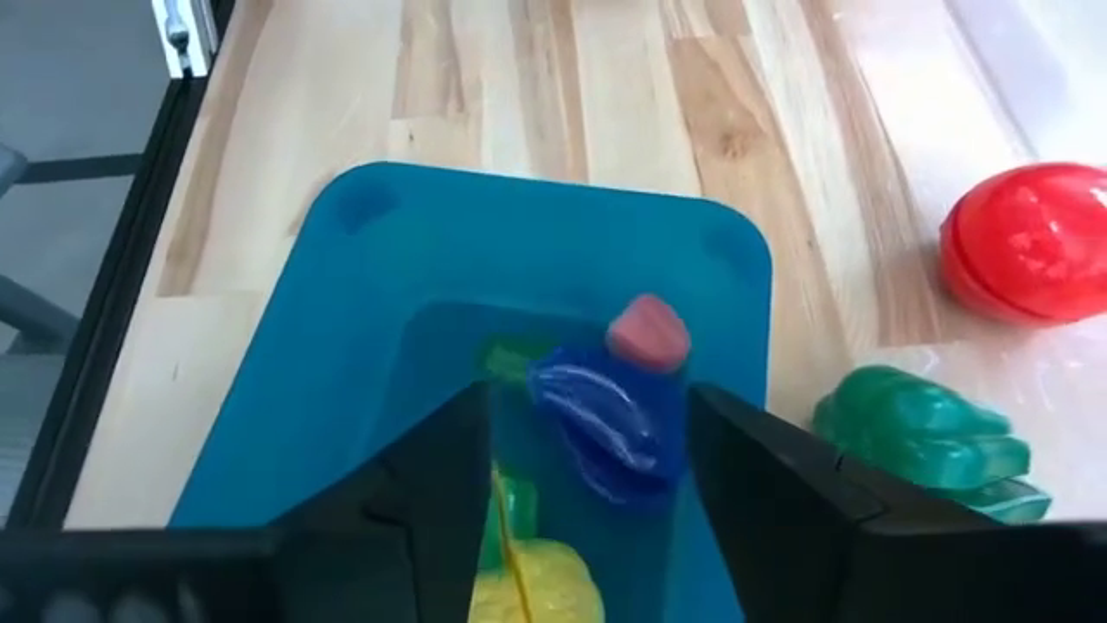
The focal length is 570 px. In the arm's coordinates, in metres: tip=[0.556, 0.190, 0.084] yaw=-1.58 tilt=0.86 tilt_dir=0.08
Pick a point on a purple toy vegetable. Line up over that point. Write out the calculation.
Purple toy vegetable: at (599, 423)
Where the gripper would land: (609, 481)
Error right in the image ≈ -0.002 m
Error up in the image ≈ 0.015 m
Image right, in the arm's axes = (cos(yaw), sin(yaw)) = (cos(-1.58), sin(-1.58)) = (-0.009, -1.000)
Image up, in the arm's axes = (-sin(yaw), cos(yaw)) = (1.000, -0.009)
Move = error right × image right + error up × image up = -0.002 × (-0.009, -1.000) + 0.015 × (1.000, -0.009) = (0.015, 0.002) m
New position = tip + move = (0.556, 0.190) + (0.015, 0.002) = (0.571, 0.192) m
Length of the move = √(0.015² + 0.002²) = 0.015 m
Lined up to begin with (within 0.02 m)? 0.015 < 0.02, so yes
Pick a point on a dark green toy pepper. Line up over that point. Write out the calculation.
Dark green toy pepper: at (914, 431)
Where the gripper would land: (609, 481)
Error right in the image ≈ 0.081 m
Error up in the image ≈ 0.007 m
Image right, in the arm's axes = (cos(yaw), sin(yaw)) = (cos(-1.58), sin(-1.58)) = (-0.009, -1.000)
Image up, in the arm's axes = (-sin(yaw), cos(yaw)) = (1.000, -0.009)
Move = error right × image right + error up × image up = 0.081 × (-0.009, -1.000) + 0.007 × (1.000, -0.009) = (0.006, -0.081) m
New position = tip + move = (0.556, 0.190) + (0.006, -0.081) = (0.562, 0.109) m
Length of the move = √(0.006² + (-0.081)²) = 0.081 m
Lined up to begin with (within 0.02 m)? 0.081 ≥ 0.02, so no
